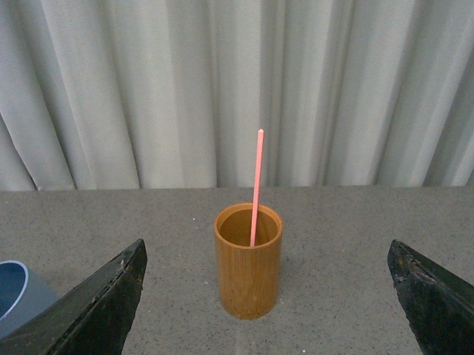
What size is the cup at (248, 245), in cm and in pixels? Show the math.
Actual size ≈ 14.7 cm
Edge pixels: (248, 203), (248, 319)
Size in pixels = 319 - 203 = 116 px
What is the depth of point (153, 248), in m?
0.487
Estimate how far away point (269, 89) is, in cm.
56.3
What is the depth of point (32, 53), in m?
0.519
